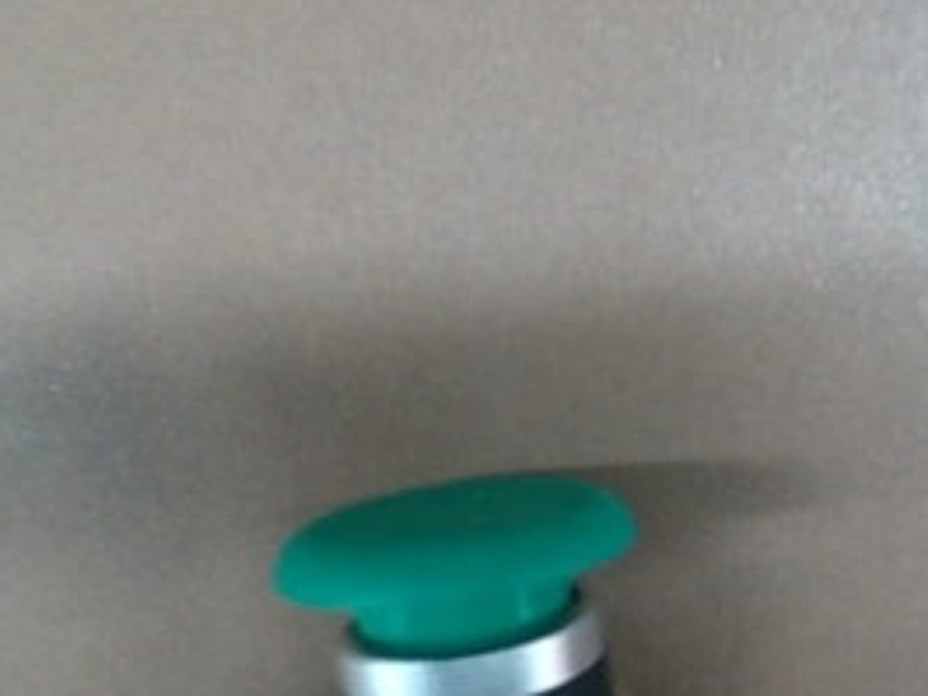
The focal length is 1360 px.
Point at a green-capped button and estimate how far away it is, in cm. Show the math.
Location: (467, 564)
Endpoints: (293, 601), (636, 532)
Size in pixels = √((636 - 293)² + (601 - 532)²) = 350 px
Physical size ≈ 3.6 cm
Distance from the camera = focal length × physical size / size in pixels = 1360 × 3.6 / 350 = 14.0 cm
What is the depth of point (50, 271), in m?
0.161
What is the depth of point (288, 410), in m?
0.161
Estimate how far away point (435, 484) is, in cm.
15.4
